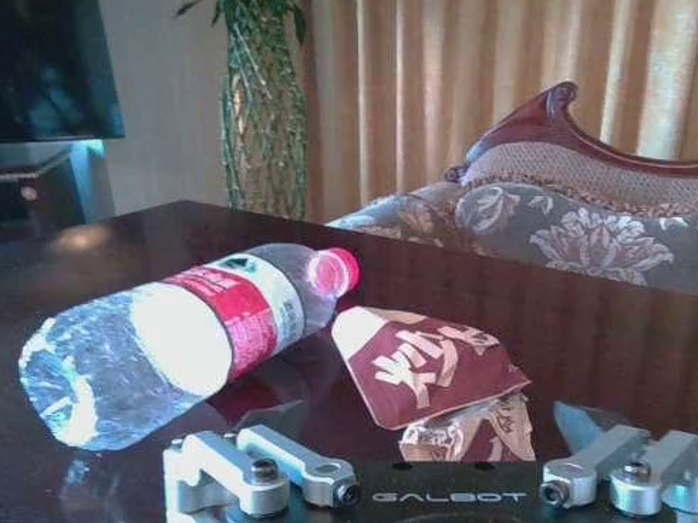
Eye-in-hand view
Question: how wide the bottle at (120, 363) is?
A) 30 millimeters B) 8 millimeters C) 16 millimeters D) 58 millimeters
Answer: D

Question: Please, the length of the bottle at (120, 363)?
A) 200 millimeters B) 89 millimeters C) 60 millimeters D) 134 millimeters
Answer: A

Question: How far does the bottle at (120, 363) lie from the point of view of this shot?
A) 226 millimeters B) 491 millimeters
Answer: A

